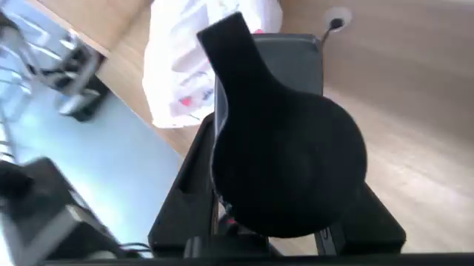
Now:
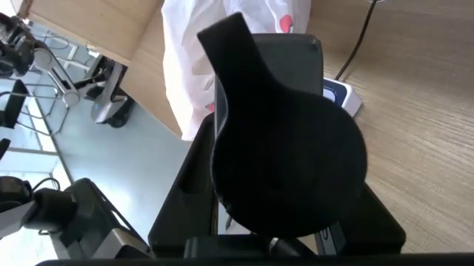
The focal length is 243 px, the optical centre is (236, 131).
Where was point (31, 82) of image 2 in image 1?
out of view
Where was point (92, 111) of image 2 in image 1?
[56, 102]
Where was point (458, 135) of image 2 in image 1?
[380, 137]
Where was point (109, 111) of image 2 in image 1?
[77, 103]
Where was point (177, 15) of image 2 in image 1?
[165, 13]
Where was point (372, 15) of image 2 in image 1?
[328, 38]
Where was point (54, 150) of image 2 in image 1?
[5, 139]
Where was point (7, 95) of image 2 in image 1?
out of view
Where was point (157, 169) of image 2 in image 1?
[121, 167]
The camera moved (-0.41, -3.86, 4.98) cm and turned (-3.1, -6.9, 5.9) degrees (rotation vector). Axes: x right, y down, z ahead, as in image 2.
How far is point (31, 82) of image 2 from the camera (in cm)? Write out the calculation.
Match in image 1: out of view, so can't triangulate
Depth by eye ≈ 266.8 cm
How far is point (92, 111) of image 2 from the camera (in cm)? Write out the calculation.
Match in image 1: (56, 102)
Lens distortion: small
Without the rotation = (56, 102) rotated by (3.1, 6.9, -5.9) degrees = (94, 107)
Shift in y = 107 − 111 = -4 px, too small to triangulate
Depth by eye ≈ 182.4 cm
